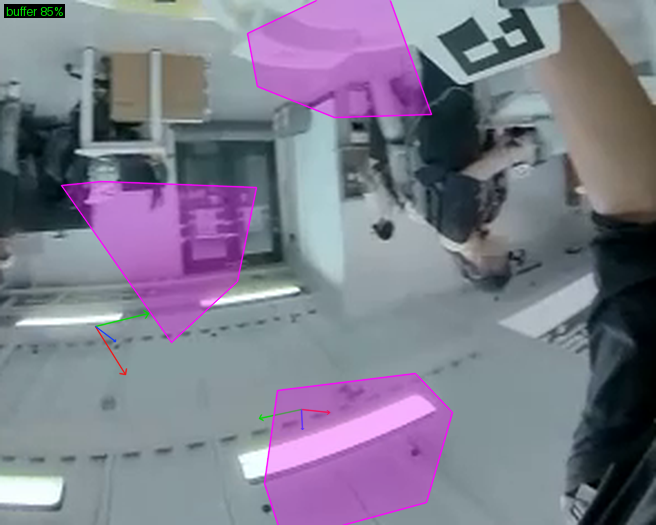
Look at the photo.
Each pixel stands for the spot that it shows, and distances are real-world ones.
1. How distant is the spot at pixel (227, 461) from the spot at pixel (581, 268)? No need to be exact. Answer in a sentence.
I get 5.7 m.
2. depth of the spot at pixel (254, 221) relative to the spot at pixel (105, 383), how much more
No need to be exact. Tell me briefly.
Close to 2.6 m.
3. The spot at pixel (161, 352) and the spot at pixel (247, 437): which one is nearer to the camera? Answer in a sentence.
The spot at pixel (247, 437) is in front.
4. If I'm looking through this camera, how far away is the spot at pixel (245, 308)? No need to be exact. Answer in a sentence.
The spot at pixel (245, 308) sits about 4.7 m away.
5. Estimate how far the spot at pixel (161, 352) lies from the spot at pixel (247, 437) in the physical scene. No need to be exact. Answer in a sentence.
It's about 1.7 m.
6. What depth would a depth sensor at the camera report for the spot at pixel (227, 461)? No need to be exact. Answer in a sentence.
It's 2.3 m away.
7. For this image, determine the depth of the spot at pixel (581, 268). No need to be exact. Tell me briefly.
Estimated at 5.0 m.
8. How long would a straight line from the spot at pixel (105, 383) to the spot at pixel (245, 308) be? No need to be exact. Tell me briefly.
2.0 m or so.
